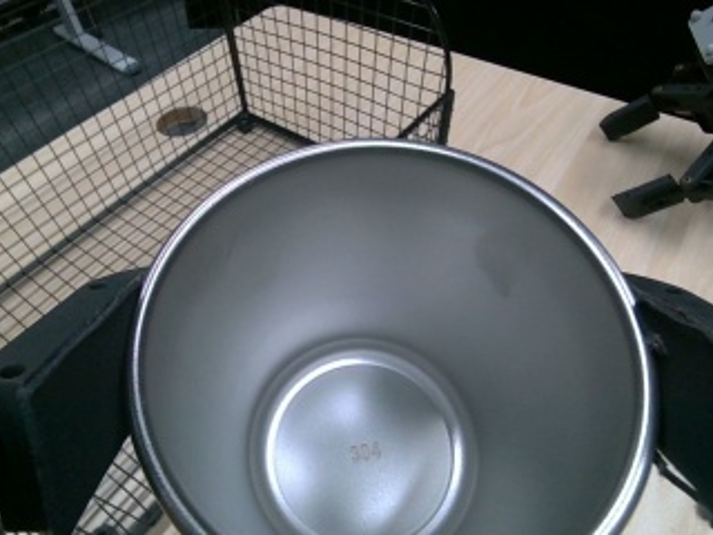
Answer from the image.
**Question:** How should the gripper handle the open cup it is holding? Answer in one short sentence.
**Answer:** Keep a firm, even grip on both sides of the cup so it doesn't slip.

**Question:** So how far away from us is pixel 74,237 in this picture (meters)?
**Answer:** 0.359

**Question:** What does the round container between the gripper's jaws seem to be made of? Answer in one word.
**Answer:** Metal

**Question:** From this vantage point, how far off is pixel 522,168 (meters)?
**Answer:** 0.415

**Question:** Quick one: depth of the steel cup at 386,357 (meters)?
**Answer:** 0.124

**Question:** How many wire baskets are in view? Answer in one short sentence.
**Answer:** There is one wire basket in view.

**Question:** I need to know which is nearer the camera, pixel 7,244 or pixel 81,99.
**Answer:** pixel 7,244

